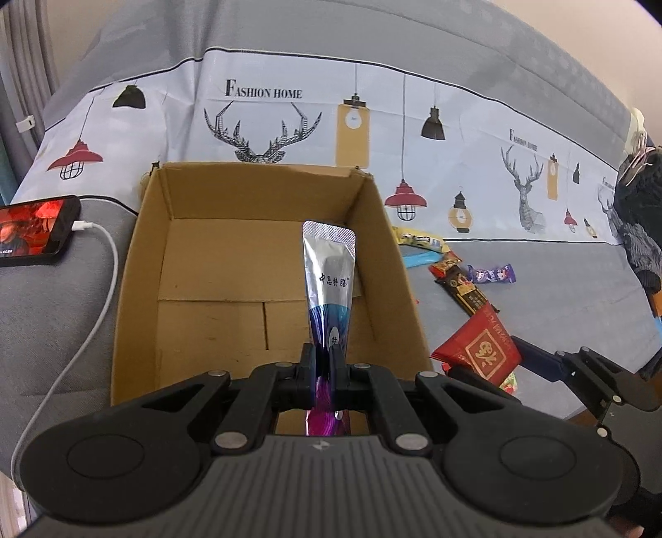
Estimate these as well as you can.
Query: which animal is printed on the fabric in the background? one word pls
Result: Deer
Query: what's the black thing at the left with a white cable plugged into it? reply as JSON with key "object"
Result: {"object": "smartphone"}
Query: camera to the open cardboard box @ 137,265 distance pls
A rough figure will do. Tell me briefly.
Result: The depth is 0.27 m.
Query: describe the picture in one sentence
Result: A black gripper holds a shiny silver, blue and purple packet over an open, empty cardboard box on a grey cloth with a printed white band, with a phone on a white cable to the left and some wrapped snacks and a red packet to the right.
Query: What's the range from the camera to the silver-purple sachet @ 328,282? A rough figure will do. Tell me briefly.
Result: It's roughly 0.16 m from the lens.
